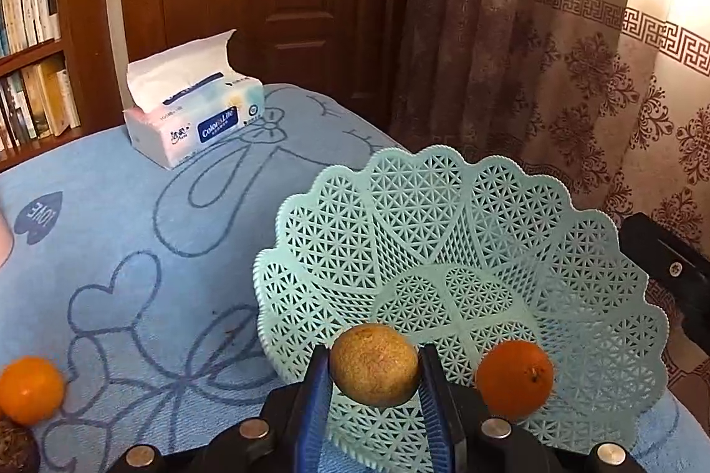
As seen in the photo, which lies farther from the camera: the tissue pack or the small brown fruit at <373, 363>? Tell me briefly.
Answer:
Farther: the tissue pack
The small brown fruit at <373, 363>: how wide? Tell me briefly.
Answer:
It measures about 2.6 cm.
